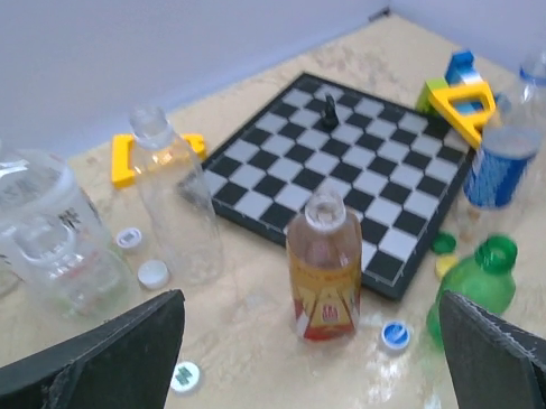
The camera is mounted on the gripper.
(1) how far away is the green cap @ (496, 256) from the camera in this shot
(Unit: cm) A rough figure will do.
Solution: About 34 cm.
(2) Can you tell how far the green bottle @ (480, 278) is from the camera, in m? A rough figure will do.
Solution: It's roughly 0.35 m from the lens.
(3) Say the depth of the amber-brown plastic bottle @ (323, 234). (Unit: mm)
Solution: The depth is 335 mm.
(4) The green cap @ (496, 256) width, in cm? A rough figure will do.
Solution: About 3 cm, judging by the image.
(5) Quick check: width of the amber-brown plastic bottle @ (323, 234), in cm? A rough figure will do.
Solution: It's about 6 cm across.
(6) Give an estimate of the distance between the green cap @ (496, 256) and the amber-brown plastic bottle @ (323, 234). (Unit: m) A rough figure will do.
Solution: Just about 0.14 m.
